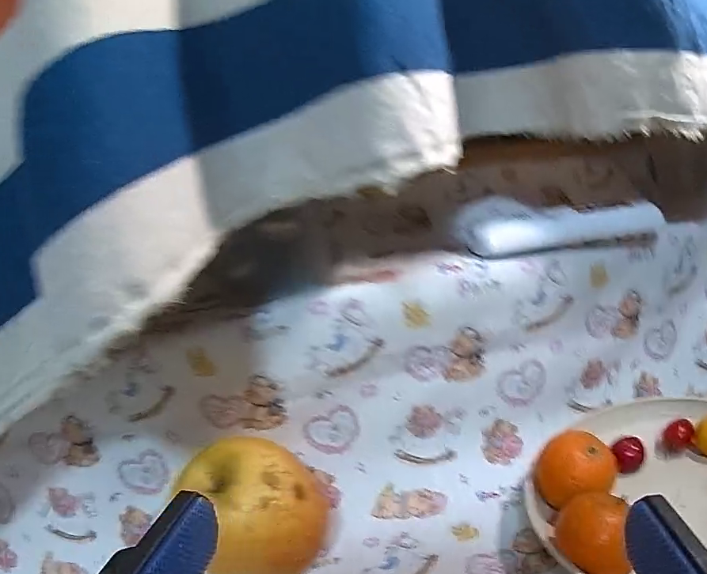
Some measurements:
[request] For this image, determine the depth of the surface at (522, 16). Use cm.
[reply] 28.5
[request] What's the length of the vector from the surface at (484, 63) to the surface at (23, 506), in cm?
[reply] 45.6
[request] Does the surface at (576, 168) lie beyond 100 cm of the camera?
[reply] No.
